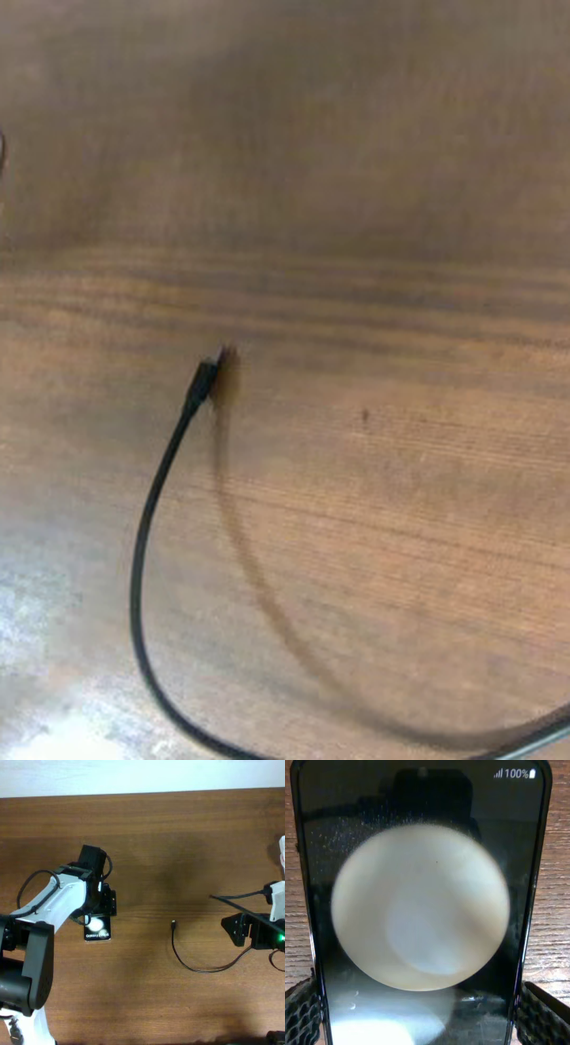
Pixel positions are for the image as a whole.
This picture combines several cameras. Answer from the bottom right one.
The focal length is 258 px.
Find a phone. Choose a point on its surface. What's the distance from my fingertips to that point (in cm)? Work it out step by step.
Where the fingertips would meet: at (421, 994), depth ≈ 9.5 cm
Phone: at (420, 919), depth ≈ 8.7 cm
Ahead = object depth − fingertip depth = 8.7 − 9.5 = -0.8 cm
Right of the fingertips ≈ -0.1 cm
Down from the fingertips ≈ -2.8 cm
Straight-line distance = √(ahead² + right² + down²) = √((-0.8)² + (-0.1)² + (-2.8)²) = 2.9 cm
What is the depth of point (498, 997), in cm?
9.8
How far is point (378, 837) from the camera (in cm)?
8.0
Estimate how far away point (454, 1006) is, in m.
0.098
